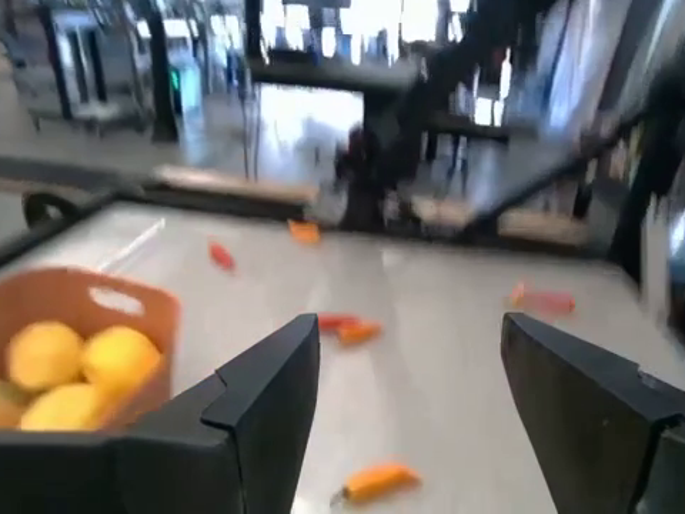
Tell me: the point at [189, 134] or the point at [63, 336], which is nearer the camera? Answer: It's the point at [63, 336].
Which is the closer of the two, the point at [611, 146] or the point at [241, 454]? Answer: The point at [241, 454] sits closer.
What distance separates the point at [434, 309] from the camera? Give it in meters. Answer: Approximately 0.505m.
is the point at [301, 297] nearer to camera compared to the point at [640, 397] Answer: No.
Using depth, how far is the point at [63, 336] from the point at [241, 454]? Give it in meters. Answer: ~0.347m
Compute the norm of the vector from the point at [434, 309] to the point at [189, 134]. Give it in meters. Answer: About 4.138m.
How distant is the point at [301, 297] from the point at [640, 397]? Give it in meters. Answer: That's roughly 0.454m.
